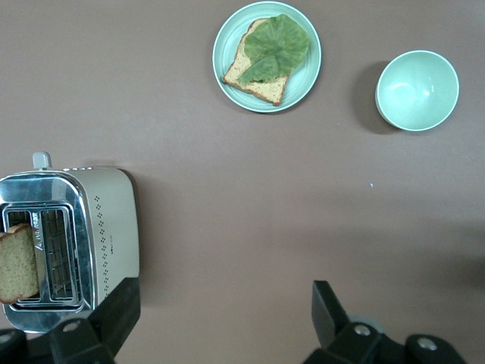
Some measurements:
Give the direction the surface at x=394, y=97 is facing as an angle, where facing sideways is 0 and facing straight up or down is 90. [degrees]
Approx. 82 deg
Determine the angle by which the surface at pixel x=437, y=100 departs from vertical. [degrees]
Approx. 46 deg
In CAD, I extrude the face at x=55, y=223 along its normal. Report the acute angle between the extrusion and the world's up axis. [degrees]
Approx. 29 deg
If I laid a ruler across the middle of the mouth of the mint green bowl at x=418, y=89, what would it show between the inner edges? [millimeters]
Approx. 125mm
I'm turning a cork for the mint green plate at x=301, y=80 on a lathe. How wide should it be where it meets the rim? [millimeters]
Approx. 188mm
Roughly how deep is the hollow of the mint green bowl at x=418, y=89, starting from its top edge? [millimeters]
Approx. 39mm
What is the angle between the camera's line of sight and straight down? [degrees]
Approx. 6 deg
